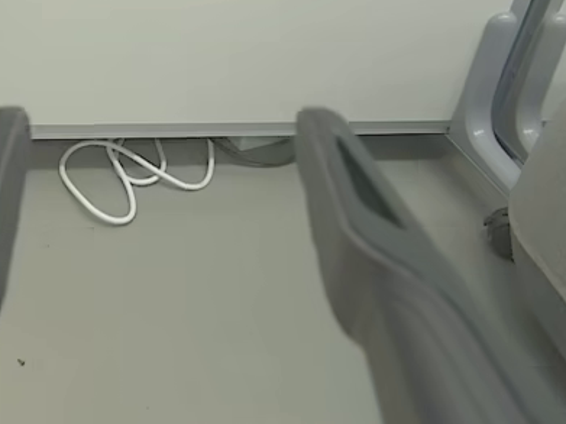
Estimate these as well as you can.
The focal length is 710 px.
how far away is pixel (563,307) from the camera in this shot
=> 0.705 meters or so.
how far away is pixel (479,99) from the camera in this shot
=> 0.971 meters or so.
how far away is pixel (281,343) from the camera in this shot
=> 0.741 meters or so.
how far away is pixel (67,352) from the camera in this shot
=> 0.676 meters or so.
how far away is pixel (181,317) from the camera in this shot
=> 0.738 meters or so.
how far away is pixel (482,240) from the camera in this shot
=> 0.933 meters or so.
